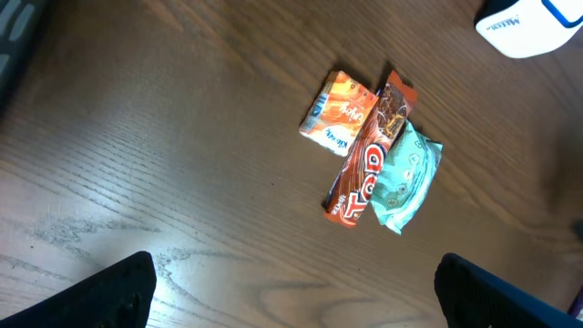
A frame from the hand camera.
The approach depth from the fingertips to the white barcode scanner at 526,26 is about 27.5 cm.
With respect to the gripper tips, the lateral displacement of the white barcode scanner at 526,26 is 24.9 cm right.
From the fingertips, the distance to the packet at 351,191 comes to 24.6 cm.
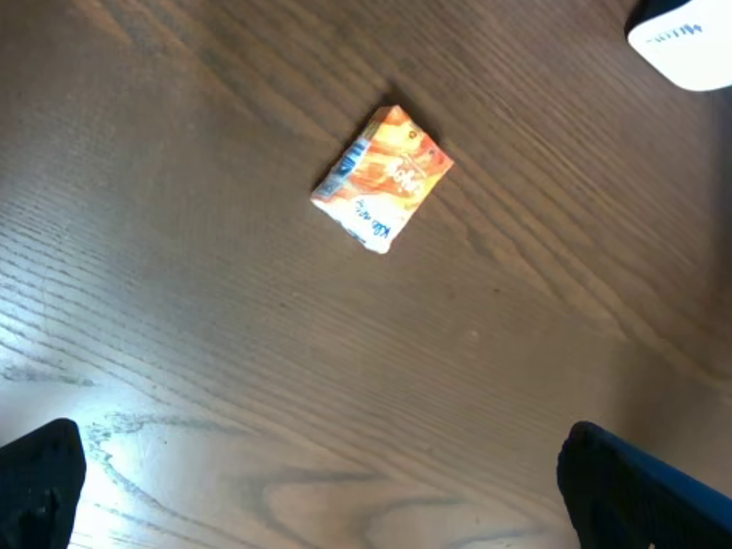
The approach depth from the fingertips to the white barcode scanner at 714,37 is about 28.3 cm.
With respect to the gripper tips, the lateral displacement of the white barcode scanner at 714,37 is 25.5 cm right.
